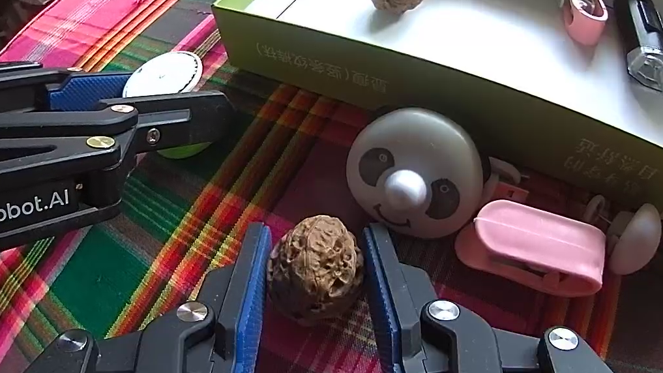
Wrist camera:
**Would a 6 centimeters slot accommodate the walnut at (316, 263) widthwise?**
Yes

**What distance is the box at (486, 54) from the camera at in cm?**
17.6 centimeters

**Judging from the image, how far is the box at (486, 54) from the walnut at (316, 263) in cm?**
13.2 centimeters

